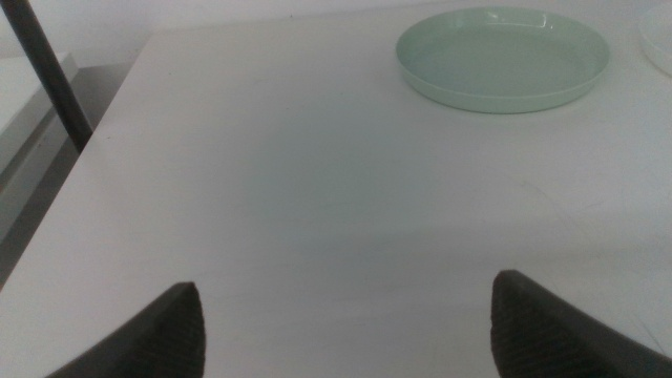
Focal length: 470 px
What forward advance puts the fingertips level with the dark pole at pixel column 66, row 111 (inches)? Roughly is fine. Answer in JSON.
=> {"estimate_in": 12}
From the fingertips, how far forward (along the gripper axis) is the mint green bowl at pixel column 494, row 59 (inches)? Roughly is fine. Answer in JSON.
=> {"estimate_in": 14}
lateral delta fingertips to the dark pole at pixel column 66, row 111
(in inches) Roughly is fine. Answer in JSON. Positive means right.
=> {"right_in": -9}
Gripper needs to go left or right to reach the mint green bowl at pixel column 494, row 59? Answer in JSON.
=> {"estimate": "right"}
